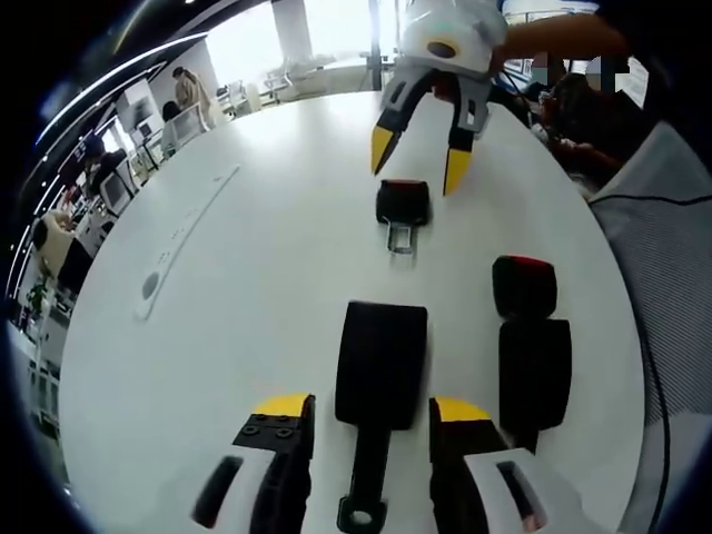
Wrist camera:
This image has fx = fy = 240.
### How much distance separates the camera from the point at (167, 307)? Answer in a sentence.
The point at (167, 307) is at a depth of 7.3 inches.

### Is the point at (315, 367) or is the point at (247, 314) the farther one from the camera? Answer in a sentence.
From the camera's viewpoint, the farther of the point at (315, 367) and the point at (247, 314) is the point at (247, 314).

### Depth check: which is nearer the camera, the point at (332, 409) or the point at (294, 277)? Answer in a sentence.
In this photo, of the point at (332, 409) and the point at (294, 277), the one closer to the camera is the point at (332, 409).

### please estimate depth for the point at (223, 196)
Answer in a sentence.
The distance from the camera to the point at (223, 196) is 10.9 inches.

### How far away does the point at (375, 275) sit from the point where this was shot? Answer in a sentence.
Seen from the camera, the point at (375, 275) lies at a depth of 7.2 inches.

